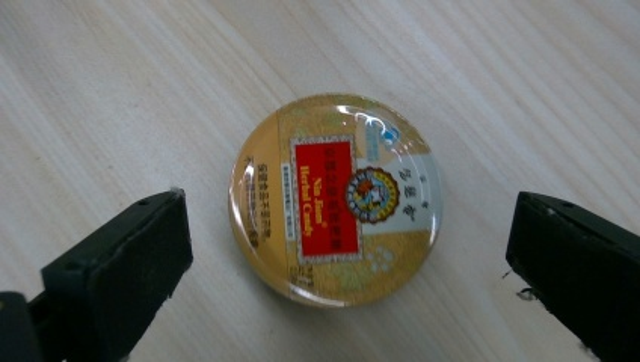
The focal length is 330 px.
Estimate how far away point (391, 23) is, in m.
0.132
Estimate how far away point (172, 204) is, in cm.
8.1
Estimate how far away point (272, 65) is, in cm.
13.0
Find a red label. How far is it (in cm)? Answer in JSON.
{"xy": [323, 159], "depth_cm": 10.6}
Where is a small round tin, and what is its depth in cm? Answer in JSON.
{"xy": [337, 201], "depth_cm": 10.5}
